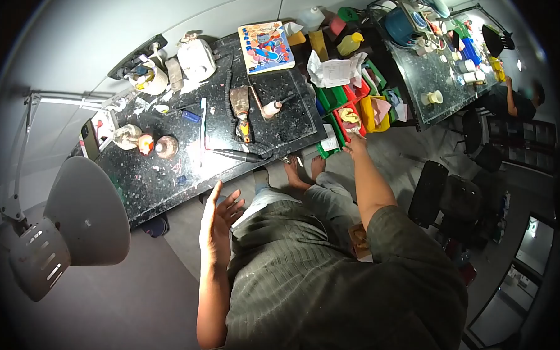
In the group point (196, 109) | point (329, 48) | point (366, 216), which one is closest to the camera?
point (366, 216)

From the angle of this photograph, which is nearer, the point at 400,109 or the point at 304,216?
the point at 304,216

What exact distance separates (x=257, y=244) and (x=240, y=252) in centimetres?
4.2

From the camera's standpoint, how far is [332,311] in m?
0.186

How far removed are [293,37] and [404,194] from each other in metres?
1.658

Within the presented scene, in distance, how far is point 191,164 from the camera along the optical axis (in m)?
0.592

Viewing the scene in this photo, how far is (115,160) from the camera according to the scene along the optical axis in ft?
1.732

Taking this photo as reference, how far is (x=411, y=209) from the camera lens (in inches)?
43.27

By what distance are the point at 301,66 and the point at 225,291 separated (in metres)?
0.823

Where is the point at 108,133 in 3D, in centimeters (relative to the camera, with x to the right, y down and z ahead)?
(-59.3, -15.8, 45.0)

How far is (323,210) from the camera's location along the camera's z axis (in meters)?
0.900

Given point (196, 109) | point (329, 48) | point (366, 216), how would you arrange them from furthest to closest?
1. point (329, 48)
2. point (196, 109)
3. point (366, 216)

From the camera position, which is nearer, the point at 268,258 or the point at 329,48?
the point at 268,258

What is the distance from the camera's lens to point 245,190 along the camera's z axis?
51.32 inches

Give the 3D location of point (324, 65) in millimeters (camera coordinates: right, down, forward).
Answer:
(161, -391, 590)

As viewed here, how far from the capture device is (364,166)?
1.784ft

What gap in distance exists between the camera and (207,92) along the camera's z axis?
1.847ft

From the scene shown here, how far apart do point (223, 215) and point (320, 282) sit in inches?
9.31

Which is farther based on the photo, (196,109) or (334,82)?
(334,82)

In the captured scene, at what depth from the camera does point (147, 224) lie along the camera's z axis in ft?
3.221

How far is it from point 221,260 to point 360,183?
1.347ft

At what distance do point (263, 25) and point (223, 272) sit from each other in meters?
0.753

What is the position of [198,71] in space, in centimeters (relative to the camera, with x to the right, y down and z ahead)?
(-25.1, -33.0, 49.6)
